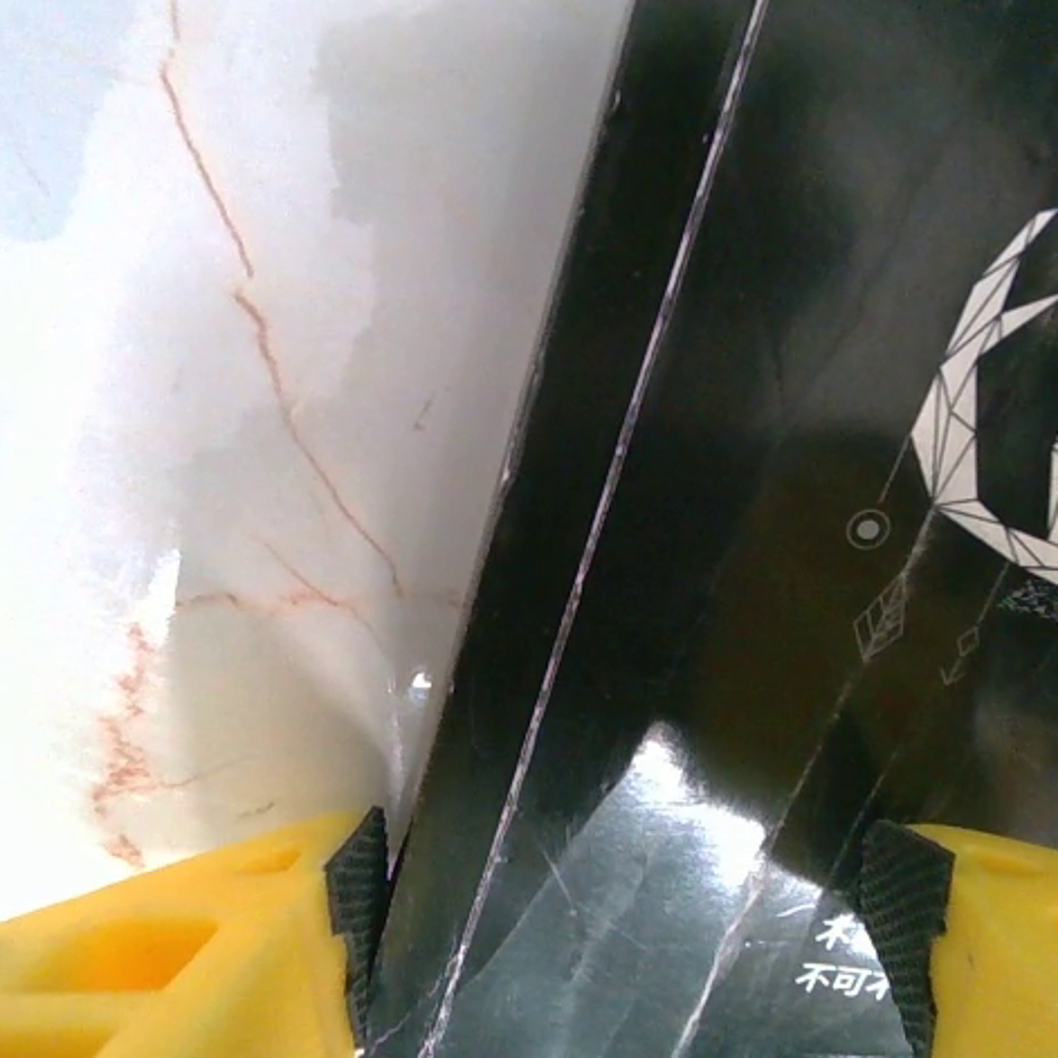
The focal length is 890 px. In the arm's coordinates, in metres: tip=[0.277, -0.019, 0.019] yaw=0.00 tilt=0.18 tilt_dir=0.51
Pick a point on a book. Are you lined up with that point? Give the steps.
Book: at (850, 441)
Going straight down, the gripper lands at: (637, 844)
Offset right in the picture: about 0.021 m
Offset up in the picture: about 0.043 m
Picture right, in the arm's axes = (cos(yaw), sin(yaw)) = (cos(0.00), sin(0.00)) = (1.000, 0.000)
Picture up, in the arm's axes = (-sin(yaw), cos(yaw)) = (0.000, 1.000)
Move = offset right * picture right + offset up * picture up = 0.021 * (1.000, 0.000) + 0.043 * (0.000, 1.000) = (0.021, 0.043) m
Goal = tip + move = (0.277, -0.019) + (0.021, 0.043) = (0.298, 0.024) m
Distance to move = sqrt(0.021^2 + 0.043^2) = 0.048 m
Lined up (within 0.02 m)? 0.048 >= 0.02, so no
